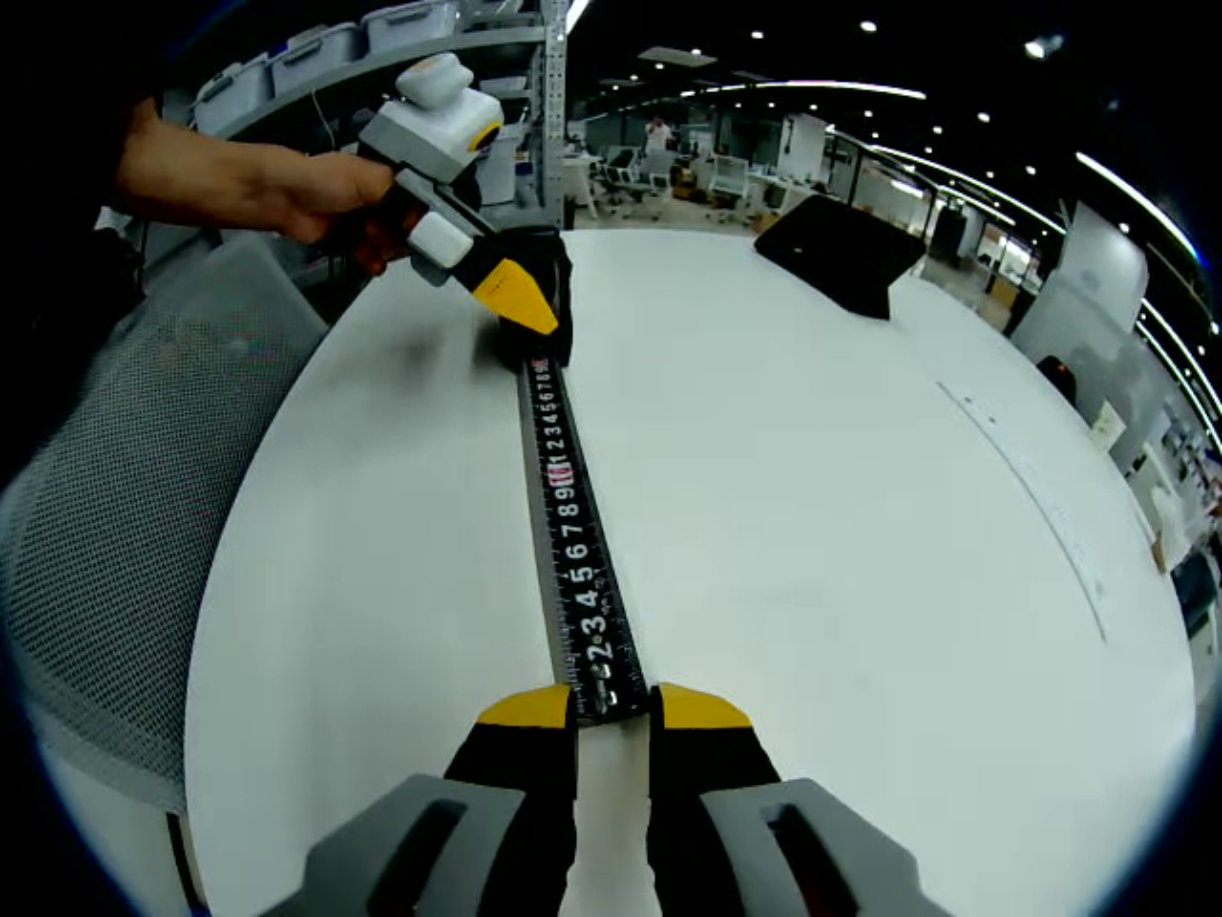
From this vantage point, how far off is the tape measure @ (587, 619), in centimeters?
around 12.9 centimeters
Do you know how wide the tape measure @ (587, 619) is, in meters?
around 0.027 meters
